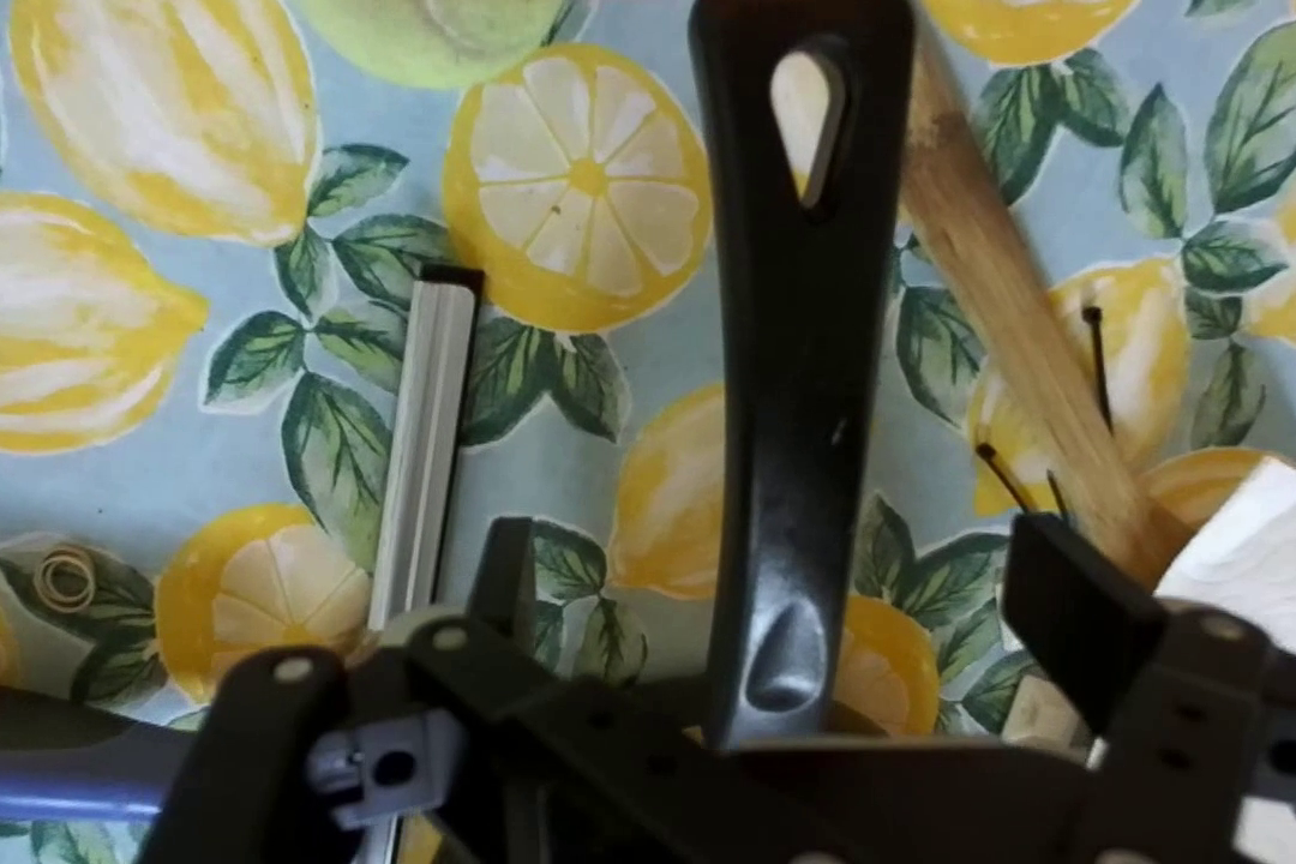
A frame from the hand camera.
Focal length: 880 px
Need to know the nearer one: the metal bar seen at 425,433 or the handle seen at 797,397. The handle.
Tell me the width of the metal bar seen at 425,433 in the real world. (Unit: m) 0.018 m.
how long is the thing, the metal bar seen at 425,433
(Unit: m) 0.101 m.
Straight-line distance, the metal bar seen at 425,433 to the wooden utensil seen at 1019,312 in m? 0.180 m.
